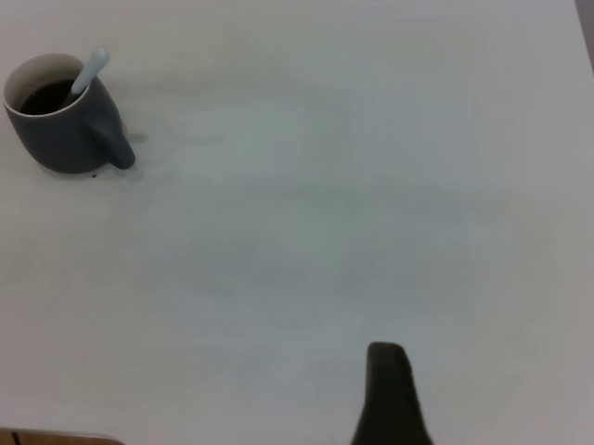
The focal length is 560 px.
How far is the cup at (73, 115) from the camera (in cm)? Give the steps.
True size: about 9.3 cm
Edge pixels: (23, 141), (111, 97)
Apparent size = sqrt((111 - 23)^2 + (141 - 97)^2) = 98 px
Distance = focal length * true size / apparent size = 560 * 9.3 / 98 = 53.1 cm
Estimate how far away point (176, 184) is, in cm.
57.1
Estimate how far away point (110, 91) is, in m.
0.632
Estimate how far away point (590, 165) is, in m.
0.577
